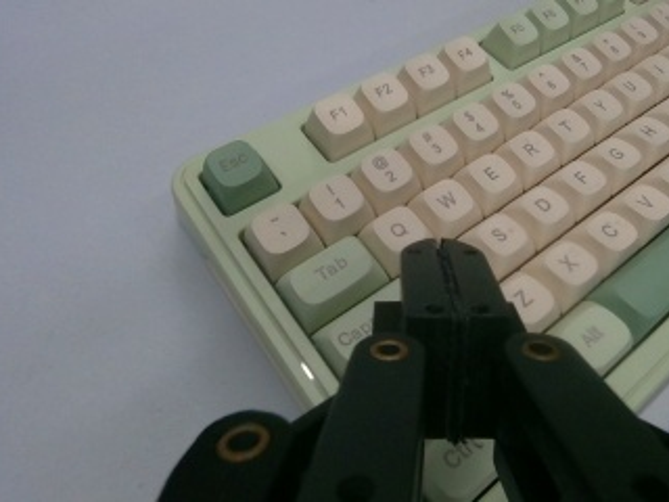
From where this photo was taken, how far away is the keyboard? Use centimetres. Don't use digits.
seventeen centimetres

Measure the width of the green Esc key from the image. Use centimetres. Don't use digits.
two centimetres

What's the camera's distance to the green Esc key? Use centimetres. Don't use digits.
thirteen centimetres

